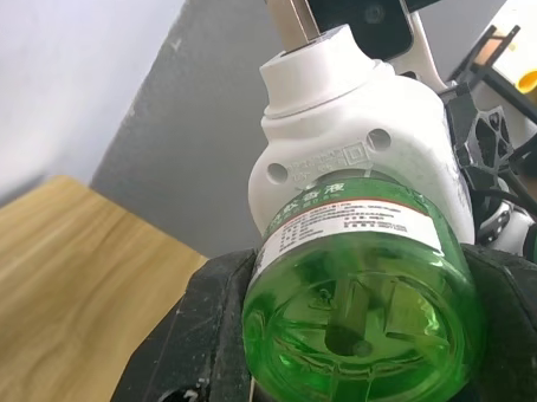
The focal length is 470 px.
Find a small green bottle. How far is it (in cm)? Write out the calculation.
Position in the image: (364, 325)
Endpoints: (245, 300), (478, 300)
Size in the image = 478 − 245 = 233 px
Actual size ≈ 3.9 cm
Depth = focal length × actual size / size in the image = 470 × 3.9 / 233 = 7.9 cm
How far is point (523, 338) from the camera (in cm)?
6.7
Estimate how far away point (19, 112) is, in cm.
39.4
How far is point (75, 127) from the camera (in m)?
0.54
